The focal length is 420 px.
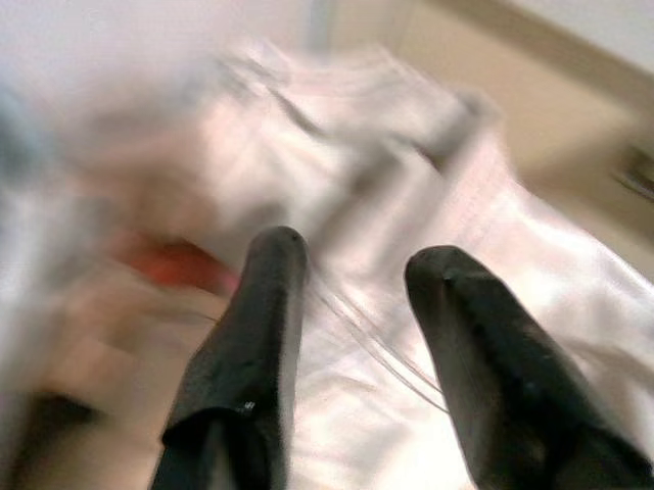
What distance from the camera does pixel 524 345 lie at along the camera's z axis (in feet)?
0.202

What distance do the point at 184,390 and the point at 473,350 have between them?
0.148 feet

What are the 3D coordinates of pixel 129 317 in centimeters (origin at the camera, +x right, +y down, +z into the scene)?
(-8.2, 3.3, 17.2)

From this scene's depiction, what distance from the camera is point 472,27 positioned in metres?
0.238

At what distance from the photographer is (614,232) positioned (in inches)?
10.07

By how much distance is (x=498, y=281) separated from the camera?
3.10 inches

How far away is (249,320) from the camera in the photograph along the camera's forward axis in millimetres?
64

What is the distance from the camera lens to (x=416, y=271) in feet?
0.319

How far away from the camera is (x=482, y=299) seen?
72 mm

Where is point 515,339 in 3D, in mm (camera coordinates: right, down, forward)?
(29, 15, 63)

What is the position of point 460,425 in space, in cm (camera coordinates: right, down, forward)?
(2.4, 3.3, 7.2)

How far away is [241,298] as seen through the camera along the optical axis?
0.226 feet

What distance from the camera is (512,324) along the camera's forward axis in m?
0.065
